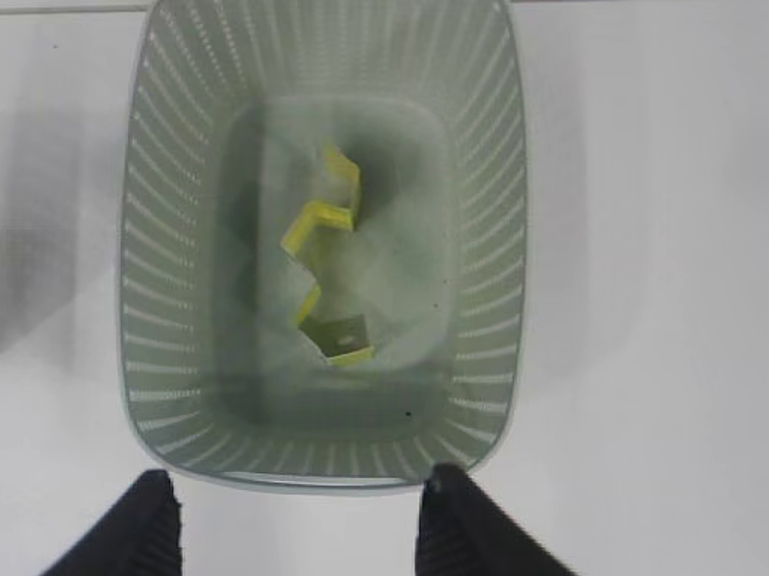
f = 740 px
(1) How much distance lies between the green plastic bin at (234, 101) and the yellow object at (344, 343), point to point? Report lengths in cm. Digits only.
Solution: 13.5
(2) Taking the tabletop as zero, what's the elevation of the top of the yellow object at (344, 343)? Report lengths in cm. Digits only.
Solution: 3.1
